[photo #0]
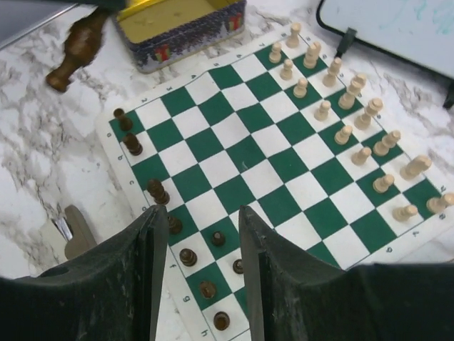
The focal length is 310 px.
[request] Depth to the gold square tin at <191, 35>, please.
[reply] Approximately 41 centimetres
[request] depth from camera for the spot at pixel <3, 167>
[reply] Approximately 38 centimetres
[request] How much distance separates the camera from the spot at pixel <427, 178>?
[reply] Approximately 37 centimetres
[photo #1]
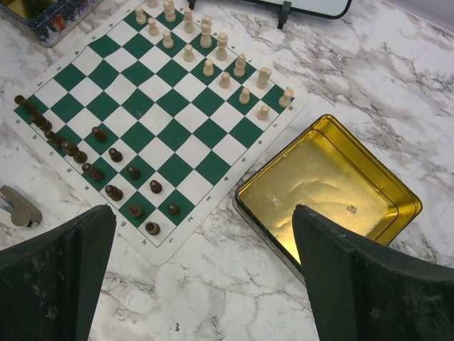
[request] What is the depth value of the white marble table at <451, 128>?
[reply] Approximately 48 centimetres
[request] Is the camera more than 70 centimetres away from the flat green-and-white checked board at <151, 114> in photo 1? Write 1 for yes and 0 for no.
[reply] 0
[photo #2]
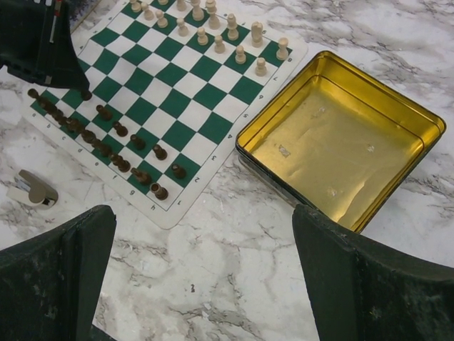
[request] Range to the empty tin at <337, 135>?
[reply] Approximately 41 centimetres
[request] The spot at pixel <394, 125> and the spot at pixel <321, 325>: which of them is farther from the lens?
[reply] The spot at pixel <394, 125>
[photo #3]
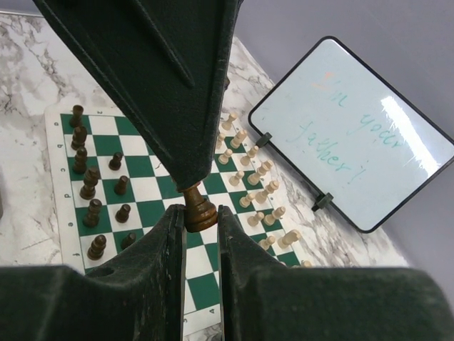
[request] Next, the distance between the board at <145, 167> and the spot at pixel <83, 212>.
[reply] Approximately 11 centimetres
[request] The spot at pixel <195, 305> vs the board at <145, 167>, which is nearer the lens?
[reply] The spot at pixel <195, 305>
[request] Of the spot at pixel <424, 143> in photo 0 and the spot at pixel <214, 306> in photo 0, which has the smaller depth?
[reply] The spot at pixel <214, 306> in photo 0
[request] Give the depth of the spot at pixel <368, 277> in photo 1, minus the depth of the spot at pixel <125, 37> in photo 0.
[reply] -31 centimetres
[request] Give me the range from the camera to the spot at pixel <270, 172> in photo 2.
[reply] Approximately 35 centimetres
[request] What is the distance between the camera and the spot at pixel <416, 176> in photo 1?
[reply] Approximately 46 centimetres
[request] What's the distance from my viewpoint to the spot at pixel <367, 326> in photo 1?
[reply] Approximately 8 centimetres
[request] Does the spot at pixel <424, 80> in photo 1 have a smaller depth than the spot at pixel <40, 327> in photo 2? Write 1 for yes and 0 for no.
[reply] 0
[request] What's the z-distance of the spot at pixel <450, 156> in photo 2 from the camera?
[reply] Approximately 39 centimetres
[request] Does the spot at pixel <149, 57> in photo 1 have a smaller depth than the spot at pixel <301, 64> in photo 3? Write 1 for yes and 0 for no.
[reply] 1
